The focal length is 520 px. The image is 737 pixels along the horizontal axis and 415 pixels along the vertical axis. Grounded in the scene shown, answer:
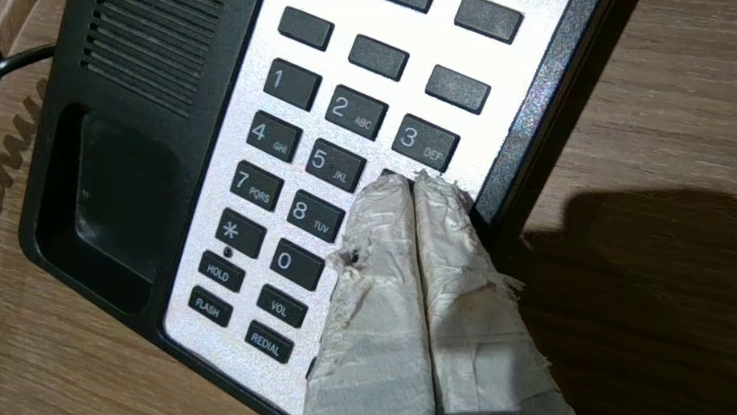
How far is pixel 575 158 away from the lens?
0.488 ft

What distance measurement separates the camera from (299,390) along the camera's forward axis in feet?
0.480

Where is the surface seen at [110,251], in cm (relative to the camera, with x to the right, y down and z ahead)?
(-8.9, 1.5, 17.7)

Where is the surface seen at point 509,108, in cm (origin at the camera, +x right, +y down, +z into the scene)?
(3.3, -2.3, 12.3)

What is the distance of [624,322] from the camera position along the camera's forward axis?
0.483ft

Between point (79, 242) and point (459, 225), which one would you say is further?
point (79, 242)

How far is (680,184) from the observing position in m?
0.141

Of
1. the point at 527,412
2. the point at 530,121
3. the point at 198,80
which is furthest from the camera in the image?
the point at 198,80

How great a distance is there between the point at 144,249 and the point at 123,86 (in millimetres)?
53

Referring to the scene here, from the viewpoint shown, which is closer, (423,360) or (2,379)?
(423,360)

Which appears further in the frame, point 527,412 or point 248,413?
point 248,413

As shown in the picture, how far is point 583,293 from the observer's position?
0.150 metres

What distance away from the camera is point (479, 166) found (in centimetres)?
12.6

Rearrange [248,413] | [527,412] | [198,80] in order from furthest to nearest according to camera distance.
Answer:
[248,413] > [198,80] > [527,412]

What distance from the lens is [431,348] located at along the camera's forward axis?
81 mm

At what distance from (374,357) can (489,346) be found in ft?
0.059

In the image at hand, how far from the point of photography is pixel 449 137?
0.419 feet

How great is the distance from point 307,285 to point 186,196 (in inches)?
1.86

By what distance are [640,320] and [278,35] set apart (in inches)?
5.06

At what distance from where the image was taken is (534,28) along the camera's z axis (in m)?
0.120

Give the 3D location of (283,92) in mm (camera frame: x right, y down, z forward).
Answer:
(-23, -31, 142)

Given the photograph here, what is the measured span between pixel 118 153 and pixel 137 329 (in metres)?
0.058
